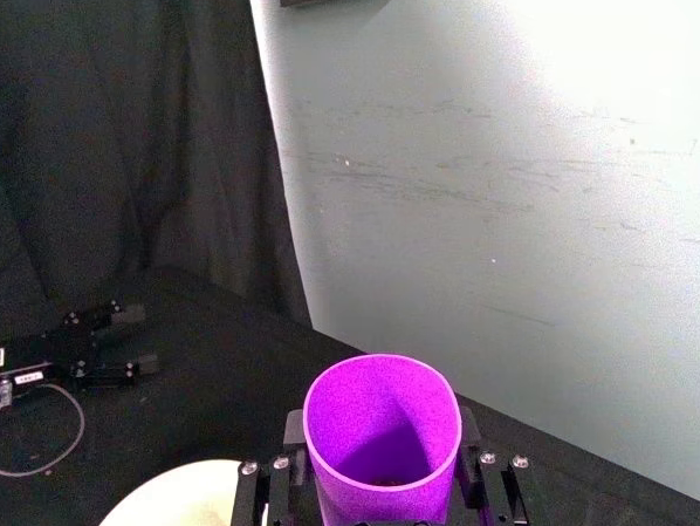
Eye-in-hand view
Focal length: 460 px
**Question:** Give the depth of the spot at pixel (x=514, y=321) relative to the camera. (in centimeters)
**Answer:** 78.5 centimeters, roughly.

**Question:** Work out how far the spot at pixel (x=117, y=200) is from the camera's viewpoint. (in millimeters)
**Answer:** About 878 millimeters.

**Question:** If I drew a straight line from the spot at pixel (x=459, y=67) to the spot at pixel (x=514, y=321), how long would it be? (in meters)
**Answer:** Somewhere around 0.423 meters.

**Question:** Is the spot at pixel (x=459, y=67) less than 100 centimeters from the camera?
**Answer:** Yes

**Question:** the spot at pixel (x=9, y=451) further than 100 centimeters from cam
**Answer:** No

